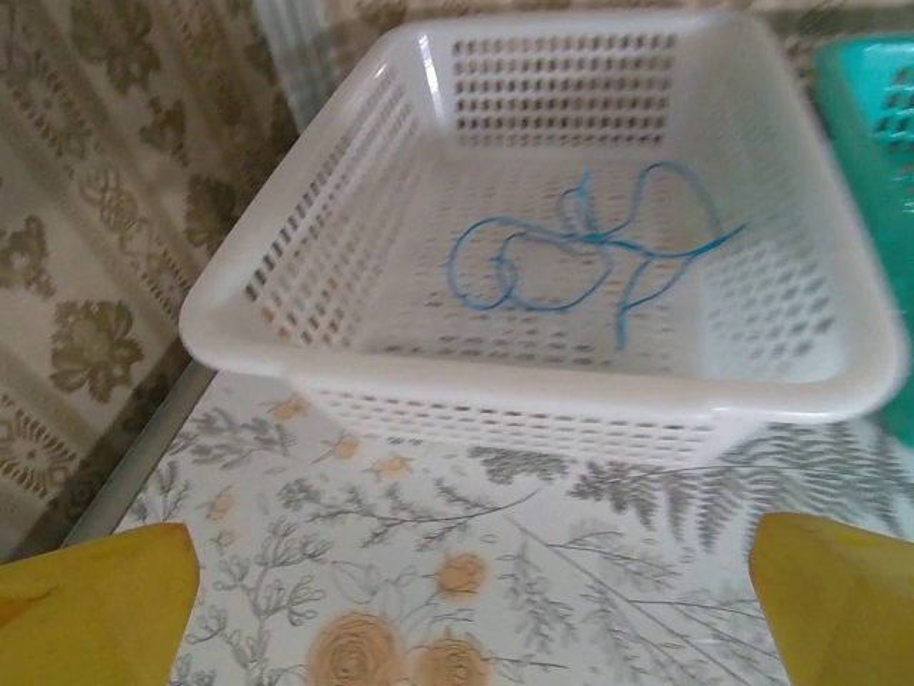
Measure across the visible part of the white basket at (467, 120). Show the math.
Real span ≈ 26.6 cm
Opposite edges: (227, 239), (864, 239)
Span in the image = 864 − 227 = 637 px
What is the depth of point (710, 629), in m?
0.22
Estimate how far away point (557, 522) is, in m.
0.26
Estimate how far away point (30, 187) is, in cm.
29.8
